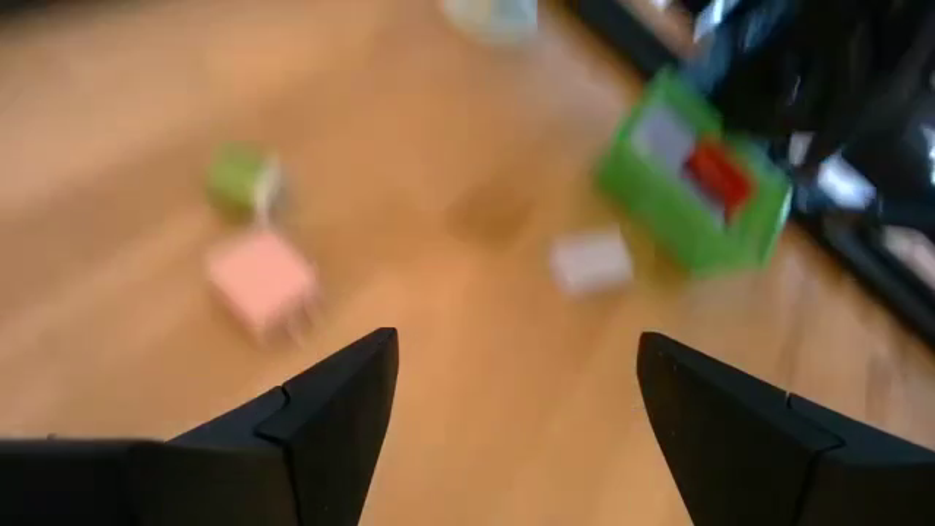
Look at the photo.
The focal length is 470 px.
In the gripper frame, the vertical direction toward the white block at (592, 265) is down.
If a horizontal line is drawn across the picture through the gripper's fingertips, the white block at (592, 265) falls above it.
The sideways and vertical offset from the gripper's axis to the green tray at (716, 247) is 6.9 in right and 2.1 in down.
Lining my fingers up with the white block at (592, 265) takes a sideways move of 3.0 in right.
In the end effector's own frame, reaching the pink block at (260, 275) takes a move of 4.6 in left, 1.1 in down and 4.9 in forward.
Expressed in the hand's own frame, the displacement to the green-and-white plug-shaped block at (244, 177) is 5.2 in left, 0.6 in up and 6.1 in forward.
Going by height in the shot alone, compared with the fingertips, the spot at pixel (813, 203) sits higher.
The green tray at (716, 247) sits 12.1 in from the gripper's fingertips.
